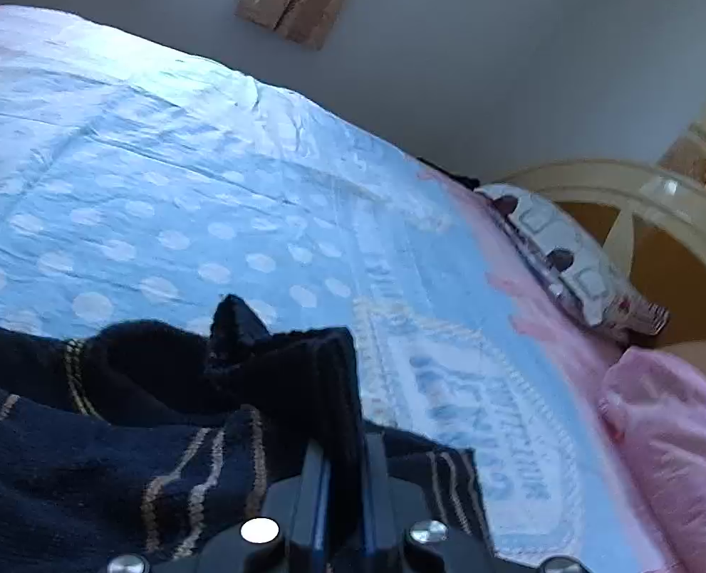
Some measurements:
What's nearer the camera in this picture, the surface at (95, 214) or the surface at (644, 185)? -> The surface at (95, 214).
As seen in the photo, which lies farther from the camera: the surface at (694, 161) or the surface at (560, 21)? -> The surface at (560, 21).
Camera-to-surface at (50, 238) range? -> ~28.2 cm.
